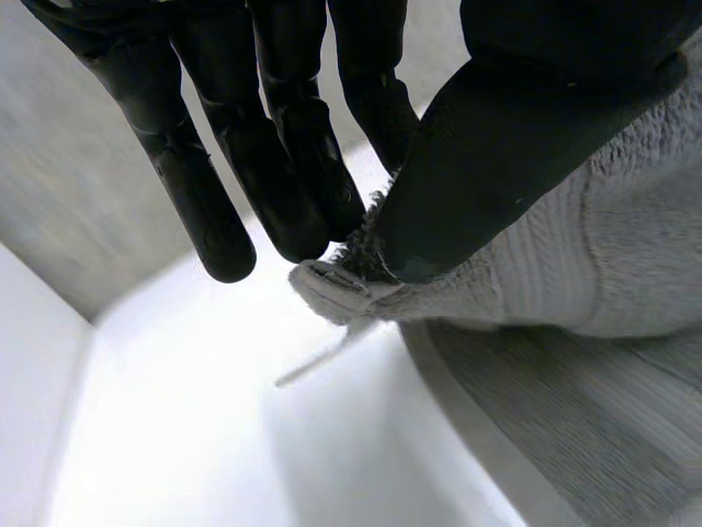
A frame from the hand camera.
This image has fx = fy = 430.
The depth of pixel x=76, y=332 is 60cm.
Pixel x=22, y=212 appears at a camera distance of 58cm.
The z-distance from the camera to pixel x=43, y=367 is 49cm.
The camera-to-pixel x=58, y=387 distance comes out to 50cm.
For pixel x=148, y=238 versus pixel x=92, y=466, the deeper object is pixel x=148, y=238.
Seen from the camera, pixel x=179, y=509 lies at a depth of 31cm.
